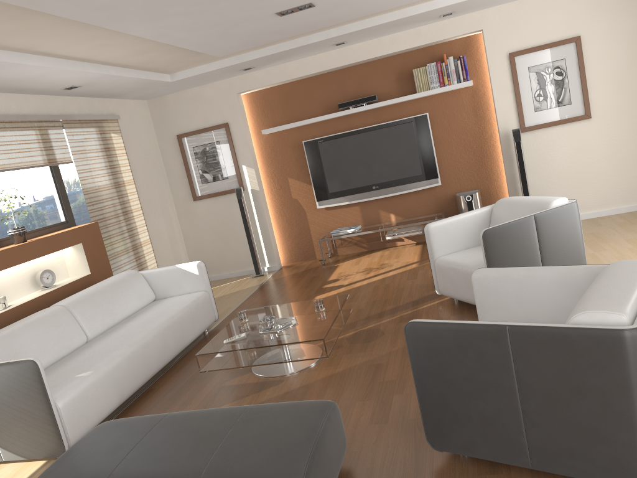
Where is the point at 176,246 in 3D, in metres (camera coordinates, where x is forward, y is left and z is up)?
(7.30, 1.87, -0.10)

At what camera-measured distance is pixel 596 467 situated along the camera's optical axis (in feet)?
6.58

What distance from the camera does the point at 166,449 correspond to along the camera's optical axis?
93.2 inches

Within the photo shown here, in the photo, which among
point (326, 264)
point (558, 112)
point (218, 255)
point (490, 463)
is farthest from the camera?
point (218, 255)

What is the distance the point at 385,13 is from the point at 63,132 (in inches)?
136

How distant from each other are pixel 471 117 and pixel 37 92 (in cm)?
467

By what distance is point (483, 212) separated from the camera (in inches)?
182

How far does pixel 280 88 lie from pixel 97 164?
245 centimetres

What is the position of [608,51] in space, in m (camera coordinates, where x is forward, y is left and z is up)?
(5.89, -3.09, 1.99)

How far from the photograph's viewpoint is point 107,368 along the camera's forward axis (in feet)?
11.9

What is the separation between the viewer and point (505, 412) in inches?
85.6

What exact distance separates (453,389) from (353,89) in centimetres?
515

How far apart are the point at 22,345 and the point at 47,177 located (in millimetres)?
2373

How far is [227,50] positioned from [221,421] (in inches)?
148

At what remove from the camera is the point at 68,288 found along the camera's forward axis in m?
5.11

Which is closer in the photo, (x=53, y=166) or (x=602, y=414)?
(x=602, y=414)

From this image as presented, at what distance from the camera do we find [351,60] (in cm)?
650

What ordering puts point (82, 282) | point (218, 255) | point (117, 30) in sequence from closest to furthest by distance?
point (117, 30) → point (82, 282) → point (218, 255)

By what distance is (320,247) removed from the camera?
6.89 metres

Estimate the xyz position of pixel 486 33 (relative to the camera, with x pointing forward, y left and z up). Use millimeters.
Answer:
(6115, -1865, 2272)

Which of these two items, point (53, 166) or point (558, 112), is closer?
point (53, 166)

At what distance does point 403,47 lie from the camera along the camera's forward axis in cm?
634

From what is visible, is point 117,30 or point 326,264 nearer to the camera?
point 117,30
